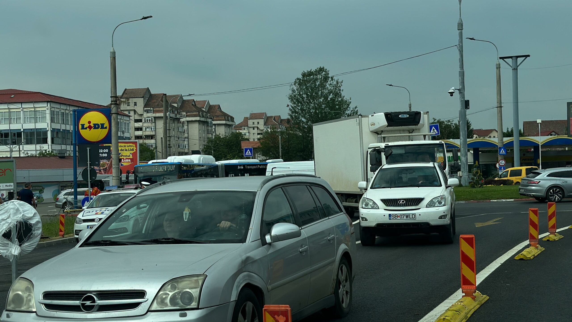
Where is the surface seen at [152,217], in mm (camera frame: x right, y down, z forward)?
(-1145, 482, 5387)

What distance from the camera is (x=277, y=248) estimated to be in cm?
515

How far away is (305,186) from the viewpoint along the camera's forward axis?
21.2 feet

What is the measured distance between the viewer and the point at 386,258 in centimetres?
1152

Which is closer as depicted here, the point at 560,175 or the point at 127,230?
the point at 127,230

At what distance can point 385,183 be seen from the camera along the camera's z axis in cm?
1421

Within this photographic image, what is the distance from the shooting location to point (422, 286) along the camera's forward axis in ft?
27.8

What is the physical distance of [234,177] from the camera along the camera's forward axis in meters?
6.15

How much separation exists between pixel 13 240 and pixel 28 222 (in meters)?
0.23

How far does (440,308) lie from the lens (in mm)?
6941

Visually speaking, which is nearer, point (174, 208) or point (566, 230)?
point (174, 208)

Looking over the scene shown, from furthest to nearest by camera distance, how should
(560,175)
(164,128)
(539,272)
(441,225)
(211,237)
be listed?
(164,128), (560,175), (441,225), (539,272), (211,237)

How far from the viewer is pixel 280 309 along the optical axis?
4000mm

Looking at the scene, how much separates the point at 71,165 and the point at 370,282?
69482 millimetres

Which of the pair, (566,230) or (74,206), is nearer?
(566,230)

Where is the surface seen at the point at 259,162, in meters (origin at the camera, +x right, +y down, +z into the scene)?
(-2.28, 0.09, 54.47)

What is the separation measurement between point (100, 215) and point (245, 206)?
1337 centimetres

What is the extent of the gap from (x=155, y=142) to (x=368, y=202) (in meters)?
65.3

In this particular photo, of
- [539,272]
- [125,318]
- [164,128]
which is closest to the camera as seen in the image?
[125,318]

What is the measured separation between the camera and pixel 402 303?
736 centimetres

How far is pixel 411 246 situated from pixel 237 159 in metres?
37.9

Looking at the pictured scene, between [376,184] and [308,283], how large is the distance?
8812 mm

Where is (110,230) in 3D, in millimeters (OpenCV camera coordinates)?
(-1497, 593, 5348)
